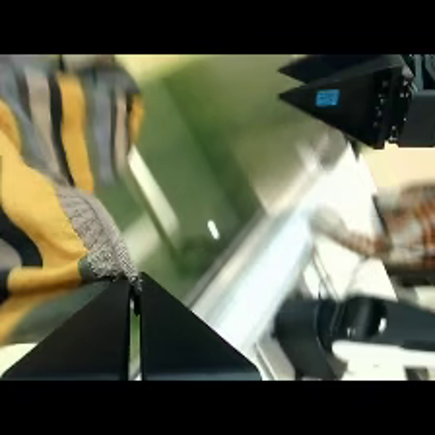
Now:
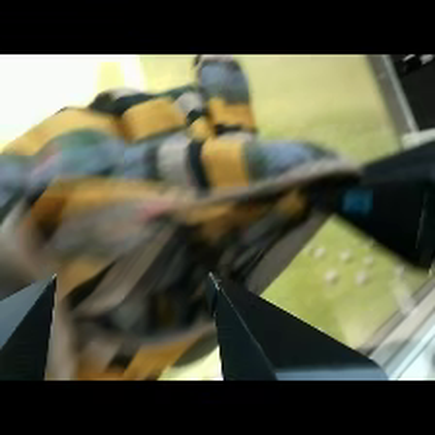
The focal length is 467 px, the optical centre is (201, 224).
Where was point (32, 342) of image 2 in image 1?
on the gripper
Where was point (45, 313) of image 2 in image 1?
on the gripper
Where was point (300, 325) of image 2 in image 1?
on the gripper
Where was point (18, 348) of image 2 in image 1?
on the gripper
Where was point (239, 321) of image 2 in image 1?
on the gripper
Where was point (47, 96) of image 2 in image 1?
out of view
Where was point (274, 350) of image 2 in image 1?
on the gripper
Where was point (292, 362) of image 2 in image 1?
on the gripper
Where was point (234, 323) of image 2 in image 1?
on the gripper
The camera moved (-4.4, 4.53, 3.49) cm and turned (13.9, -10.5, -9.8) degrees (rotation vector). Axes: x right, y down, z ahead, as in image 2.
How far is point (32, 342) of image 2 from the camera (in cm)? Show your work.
Match in image 1: it moves with the camera, so can't triangulate
Depth by eye: about 13.4 cm
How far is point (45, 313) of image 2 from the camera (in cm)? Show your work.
Match in image 1: it moves with the camera, so can't triangulate
Depth by eye: about 14.6 cm
